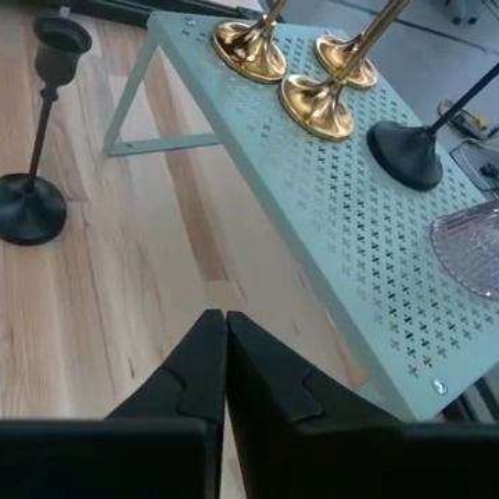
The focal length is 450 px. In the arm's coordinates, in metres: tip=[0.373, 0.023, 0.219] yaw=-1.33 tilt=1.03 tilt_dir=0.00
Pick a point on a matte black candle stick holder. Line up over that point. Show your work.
Matte black candle stick holder: at (22, 201)
Where the gripper would land: (62, 482)
Error right in the picture ≈ -0.066 m
Error up in the picture ≈ 0.194 m
Picture right, in the arm's axes = (cos(yaw), sin(yaw)) = (cos(-1.33), sin(-1.33)) = (0.238, -0.971)
Picture up, in the arm's axes = (-sin(yaw), cos(yaw)) = (0.971, 0.238)
Move = error right × picture right + error up × picture up = -0.066 × (0.238, -0.971) + 0.194 × (0.971, 0.238) = (0.173, 0.110) m
Target = tip + move = (0.373, 0.023) + (0.173, 0.110) = (0.546, 0.133) m
Length of the move = √(0.173² + 0.110²) = 0.205 m
Lined up to begin with (within 0.02 m)? 0.205 ≥ 0.02, so no
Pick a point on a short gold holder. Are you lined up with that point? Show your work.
Short gold holder: at (312, 103)
Where the gripper would land: (62, 482)
Error right in the picture ≈ 0.119 m
Error up in the picture ≈ 0.236 m
Picture right, in the arm's axes = (cos(yaw), sin(yaw)) = (cos(-1.33), sin(-1.33)) = (0.238, -0.971)
Picture up, in the arm's axes = (-sin(yaw), cos(yaw)) = (0.971, 0.238)
Move = error right × picture right + error up × picture up = 0.119 × (0.238, -0.971) + 0.236 × (0.971, 0.238) = (0.257, -0.059) m
Target = tip + move = (0.373, 0.023) + (0.257, -0.059) = (0.630, -0.036) m
Length of the move = √(0.257² + (-0.059)²) = 0.264 m
Lined up (within 0.02 m)? 0.264 ≥ 0.02, so no
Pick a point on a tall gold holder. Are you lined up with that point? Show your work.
Tall gold holder: at (247, 49)
Where the gripper would land: (62, 482)
Error right in the picture ≈ 0.066 m
Error up in the picture ≈ 0.272 m
Picture right, in the arm's axes = (cos(yaw), sin(yaw)) = (cos(-1.33), sin(-1.33)) = (0.238, -0.971)
Picture up, in the arm's axes = (-sin(yaw), cos(yaw)) = (0.971, 0.238)
Move = error right × picture right + error up × picture up = 0.066 × (0.238, -0.971) + 0.272 × (0.971, 0.238) = (0.280, 0.001) m
Target = tip + move = (0.373, 0.023) + (0.280, 0.001) = (0.653, 0.024) m
Length of the move = √(0.280² + 0.001²) = 0.280 m
Lined up (within 0.02 m)? 0.280 ≥ 0.02, so no
